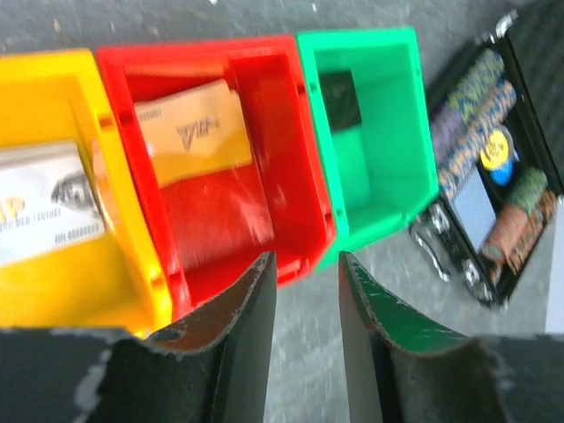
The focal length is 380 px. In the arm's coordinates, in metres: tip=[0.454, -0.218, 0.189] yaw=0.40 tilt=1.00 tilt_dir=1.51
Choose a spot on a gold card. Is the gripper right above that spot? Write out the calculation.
Gold card: at (192, 132)
Going straight down, the gripper lands at: (181, 231)
Gap right in the picture ≈ 0.006 m
Gap up in the picture ≈ 0.073 m
Picture right, in the arm's axes = (cos(yaw), sin(yaw)) = (cos(0.40), sin(0.40)) = (0.921, 0.389)
Picture up, in the arm's axes = (-sin(yaw), cos(yaw)) = (-0.389, 0.921)
Move = gap right × picture right + gap up × picture up = 0.006 × (0.921, 0.389) + 0.073 × (-0.389, 0.921) = (-0.023, 0.070) m
Goal = tip + move = (0.454, -0.218) + (-0.023, 0.070) = (0.431, -0.148) m
Length of the move = √((-0.023)² + 0.070²) = 0.074 m
Lined up (within 0.02 m)? 0.074 ≥ 0.02, so no
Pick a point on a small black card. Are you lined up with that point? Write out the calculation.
Small black card: at (340, 99)
Going straight down, the gripper lands at: (181, 231)
Gap right in the picture ≈ 0.140 m
Gap up in the picture ≈ 0.117 m
Picture right, in the arm's axes = (cos(yaw), sin(yaw)) = (cos(0.40), sin(0.40)) = (0.921, 0.389)
Picture up, in the arm's axes = (-sin(yaw), cos(yaw)) = (-0.389, 0.921)
Move = gap right × picture right + gap up × picture up = 0.140 × (0.921, 0.389) + 0.117 × (-0.389, 0.921) = (0.083, 0.162) m
Goal = tip + move = (0.454, -0.218) + (0.083, 0.162) = (0.537, -0.056) m
Length of the move = √(0.083² + 0.162²) = 0.182 m
Lined up (within 0.02 m)? 0.182 ≥ 0.02, so no
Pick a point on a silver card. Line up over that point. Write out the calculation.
Silver card: at (16, 211)
Going straight down, the gripper lands at: (181, 231)
Gap right in the picture ≈ -0.099 m
Gap up in the picture ≈ 0.017 m
Picture right, in the arm's axes = (cos(yaw), sin(yaw)) = (cos(0.40), sin(0.40)) = (0.921, 0.389)
Picture up, in the arm's axes = (-sin(yaw), cos(yaw)) = (-0.389, 0.921)
Move = gap right × picture right + gap up × picture up = -0.099 × (0.921, 0.389) + 0.017 × (-0.389, 0.921) = (-0.098, -0.023) m
Goal = tip + move = (0.454, -0.218) + (-0.098, -0.023) = (0.356, -0.241) m
Length of the move = √((-0.098)² + (-0.023)²) = 0.101 m
Lined up before moving (within 0.02 m)? 0.101 ≥ 0.02, so no
